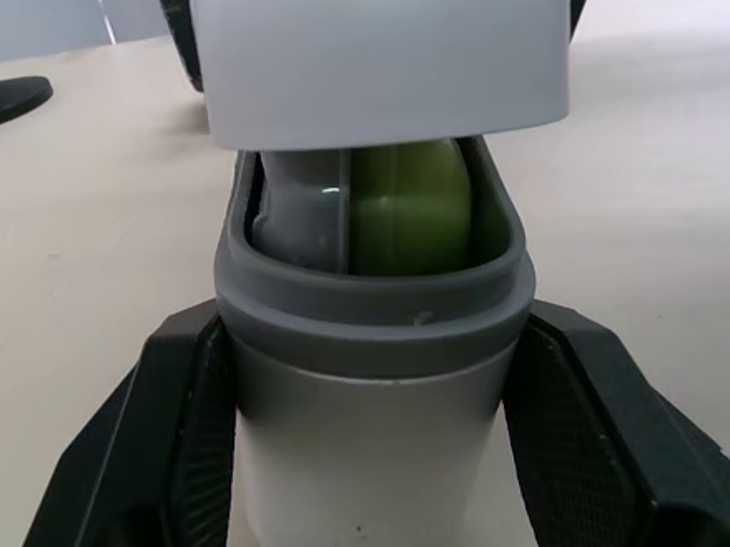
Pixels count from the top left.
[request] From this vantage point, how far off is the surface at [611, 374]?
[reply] 2.9 inches
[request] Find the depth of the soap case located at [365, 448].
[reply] 3.2 inches
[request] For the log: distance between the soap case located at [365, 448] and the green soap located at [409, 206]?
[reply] 1.2 inches
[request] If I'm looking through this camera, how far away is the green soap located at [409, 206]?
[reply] 3.0 inches
